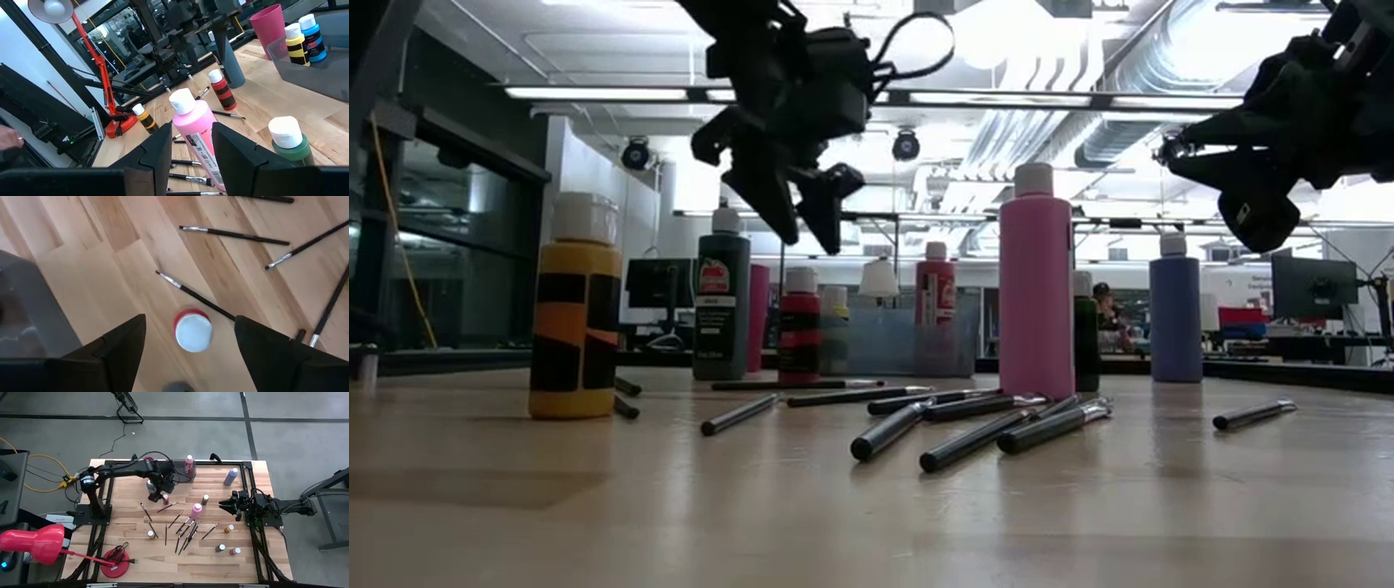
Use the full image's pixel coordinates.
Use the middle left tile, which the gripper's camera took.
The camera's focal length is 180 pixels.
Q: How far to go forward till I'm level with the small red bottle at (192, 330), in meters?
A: 0.014 m
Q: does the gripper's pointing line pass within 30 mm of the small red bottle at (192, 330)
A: yes
